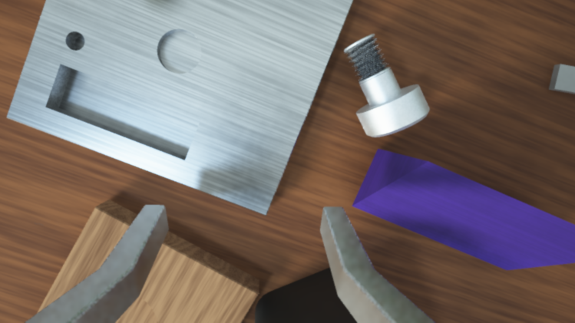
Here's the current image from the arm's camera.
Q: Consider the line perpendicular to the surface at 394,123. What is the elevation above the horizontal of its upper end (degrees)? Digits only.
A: 62
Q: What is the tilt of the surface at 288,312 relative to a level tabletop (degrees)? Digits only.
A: 90
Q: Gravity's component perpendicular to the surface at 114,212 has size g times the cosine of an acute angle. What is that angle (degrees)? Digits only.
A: 88
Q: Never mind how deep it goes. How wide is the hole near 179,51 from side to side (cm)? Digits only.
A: 2.1
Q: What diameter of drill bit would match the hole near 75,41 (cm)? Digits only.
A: 0.9
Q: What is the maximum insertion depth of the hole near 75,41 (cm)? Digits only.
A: 0.6
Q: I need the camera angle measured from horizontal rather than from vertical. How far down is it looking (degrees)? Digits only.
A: 79
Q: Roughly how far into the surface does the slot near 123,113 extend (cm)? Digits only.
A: 0.9
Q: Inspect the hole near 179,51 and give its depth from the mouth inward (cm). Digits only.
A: 0.4
